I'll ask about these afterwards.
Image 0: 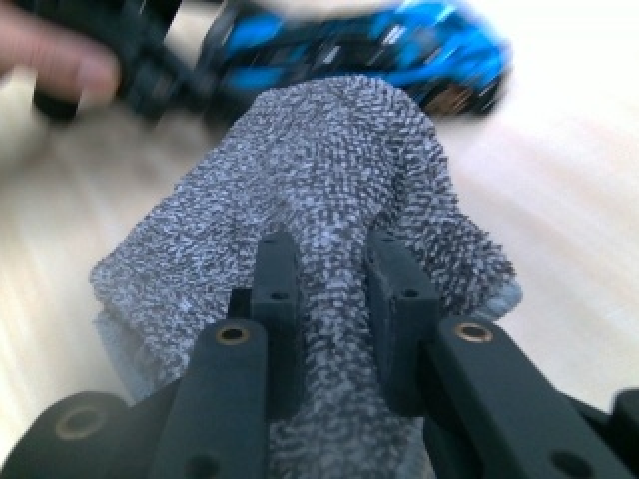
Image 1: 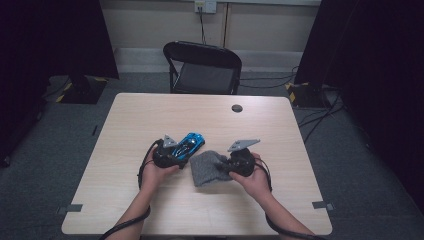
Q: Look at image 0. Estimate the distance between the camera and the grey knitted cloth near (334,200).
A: About 0.110 m
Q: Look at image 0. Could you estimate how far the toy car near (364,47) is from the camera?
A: About 0.203 m
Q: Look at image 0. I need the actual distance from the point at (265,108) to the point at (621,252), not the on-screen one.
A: About 0.146 m
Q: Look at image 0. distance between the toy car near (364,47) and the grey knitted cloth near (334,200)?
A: About 0.124 m
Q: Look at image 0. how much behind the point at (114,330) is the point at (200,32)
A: About 0.136 m
